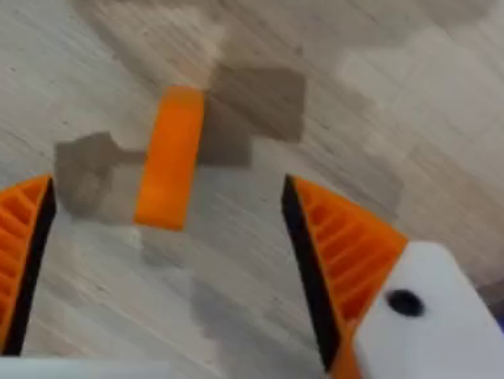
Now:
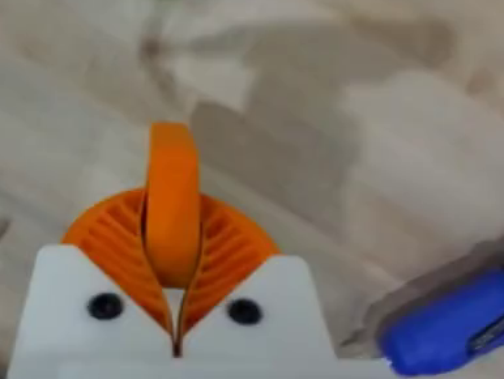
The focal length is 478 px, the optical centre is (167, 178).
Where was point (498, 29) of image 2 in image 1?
out of view
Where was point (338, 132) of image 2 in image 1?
[424, 83]
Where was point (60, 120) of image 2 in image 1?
[33, 35]
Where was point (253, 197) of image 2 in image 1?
[295, 165]
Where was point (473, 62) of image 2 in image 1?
out of view
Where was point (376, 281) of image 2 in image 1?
hidden
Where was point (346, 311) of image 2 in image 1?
hidden
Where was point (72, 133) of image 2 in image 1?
[49, 56]
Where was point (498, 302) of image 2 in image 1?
out of view
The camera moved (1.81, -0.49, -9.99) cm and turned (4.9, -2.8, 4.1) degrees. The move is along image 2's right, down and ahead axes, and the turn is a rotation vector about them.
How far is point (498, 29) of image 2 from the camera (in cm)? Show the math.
In image 1: out of view, so can't triangulate
Depth ≈ 31.5 cm
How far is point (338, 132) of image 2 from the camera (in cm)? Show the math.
In image 1: (424, 83)
Lens distortion: small
Without the rotation = (424, 83) rotated by (-4.9, 2.8, -4.1) degrees = (445, 104)
Disparity in x = 445 - 338 = 107 px
Pixels from centre = 445 - 167 = 278 px
Depth = (focal length · move right - pixels from centre · move ahead) / disparity = (478 · 1.81 - 278 · (-9.99)) / 107 = (865.18 - (-2777.22)) / 107 = 3642.4 / 107 = 34.0 cm
